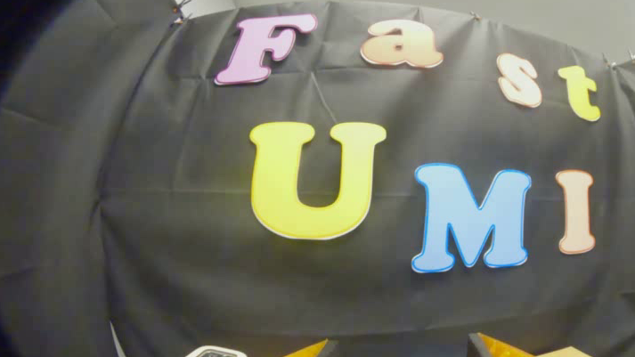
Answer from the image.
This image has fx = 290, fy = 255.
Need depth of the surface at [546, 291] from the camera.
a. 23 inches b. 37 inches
a
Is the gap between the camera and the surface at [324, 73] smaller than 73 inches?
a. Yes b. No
a
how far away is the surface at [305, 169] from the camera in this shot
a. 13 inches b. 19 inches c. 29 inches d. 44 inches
c
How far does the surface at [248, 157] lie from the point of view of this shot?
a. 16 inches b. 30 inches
b
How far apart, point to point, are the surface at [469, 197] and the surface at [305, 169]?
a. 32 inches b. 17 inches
b
